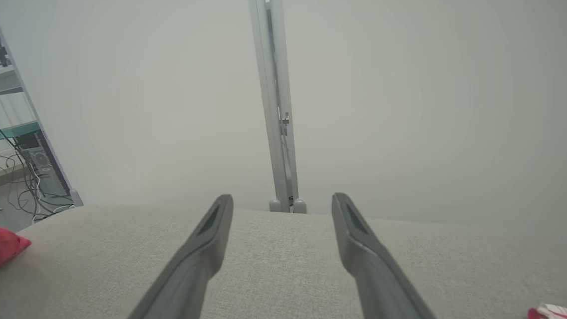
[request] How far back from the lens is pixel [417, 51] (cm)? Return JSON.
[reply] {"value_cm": 53.5}
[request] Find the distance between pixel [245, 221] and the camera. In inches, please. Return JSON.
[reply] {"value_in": 17.0}
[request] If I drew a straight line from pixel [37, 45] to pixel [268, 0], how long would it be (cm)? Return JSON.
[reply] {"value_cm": 83.3}
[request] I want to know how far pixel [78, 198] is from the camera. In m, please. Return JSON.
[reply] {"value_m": 1.060}
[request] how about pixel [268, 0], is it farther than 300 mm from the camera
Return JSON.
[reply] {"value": true}
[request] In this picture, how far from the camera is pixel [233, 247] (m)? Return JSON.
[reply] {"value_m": 0.352}
